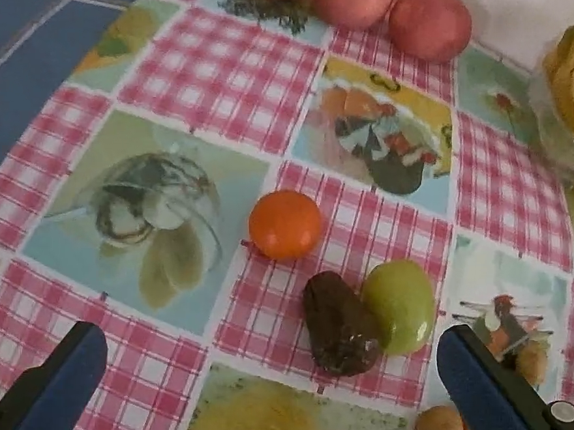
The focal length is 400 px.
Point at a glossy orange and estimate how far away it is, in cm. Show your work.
Location: (286, 217)
Edge pixels: (248, 225), (321, 225)
Size in pixels = 321 - 248 = 73 px
Real size: about 3.8 cm
Distance = focal length * real size / size in pixels = 400 * 3.8 / 73 = 20.8 cm
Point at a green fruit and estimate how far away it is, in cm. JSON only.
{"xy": [398, 291], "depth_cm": 19.0}
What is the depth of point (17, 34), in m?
0.274
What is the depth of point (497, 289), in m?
0.236
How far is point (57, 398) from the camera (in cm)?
7.4
